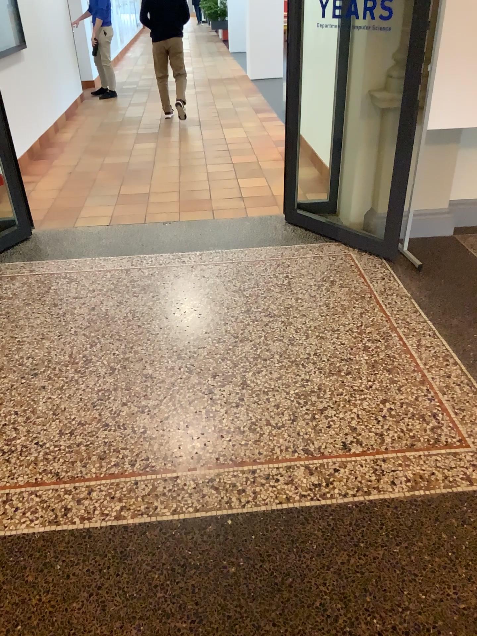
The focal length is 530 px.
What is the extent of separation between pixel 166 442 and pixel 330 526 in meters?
0.67

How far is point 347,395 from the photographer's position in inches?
85.3

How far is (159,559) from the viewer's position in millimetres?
1553

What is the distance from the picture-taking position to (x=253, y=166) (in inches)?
193

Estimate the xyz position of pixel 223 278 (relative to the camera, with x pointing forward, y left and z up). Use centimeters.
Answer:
(308, 8, 19)

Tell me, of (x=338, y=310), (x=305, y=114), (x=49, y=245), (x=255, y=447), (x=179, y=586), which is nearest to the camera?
(x=179, y=586)

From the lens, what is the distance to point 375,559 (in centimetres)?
153

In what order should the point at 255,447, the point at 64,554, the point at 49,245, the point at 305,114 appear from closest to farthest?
the point at 64,554 < the point at 255,447 < the point at 49,245 < the point at 305,114

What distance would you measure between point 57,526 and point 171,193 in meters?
3.14

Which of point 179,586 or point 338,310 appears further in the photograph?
point 338,310

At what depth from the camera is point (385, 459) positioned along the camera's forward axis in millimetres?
1861

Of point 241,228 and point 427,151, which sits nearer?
point 427,151

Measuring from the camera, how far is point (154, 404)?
84.5 inches

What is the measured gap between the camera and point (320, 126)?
174 inches

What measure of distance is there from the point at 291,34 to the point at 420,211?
1.35 meters

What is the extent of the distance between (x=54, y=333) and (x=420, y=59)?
88.9 inches

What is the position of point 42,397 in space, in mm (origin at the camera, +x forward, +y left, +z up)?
(2201, 813, -360)

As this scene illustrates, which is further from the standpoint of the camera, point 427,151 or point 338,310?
point 427,151

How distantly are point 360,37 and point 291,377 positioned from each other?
2.01 meters

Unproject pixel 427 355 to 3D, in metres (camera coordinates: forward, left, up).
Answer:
(2.38, -0.85, -0.20)

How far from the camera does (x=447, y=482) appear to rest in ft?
5.80

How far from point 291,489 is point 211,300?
1.32 meters

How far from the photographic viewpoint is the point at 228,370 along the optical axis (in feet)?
7.65
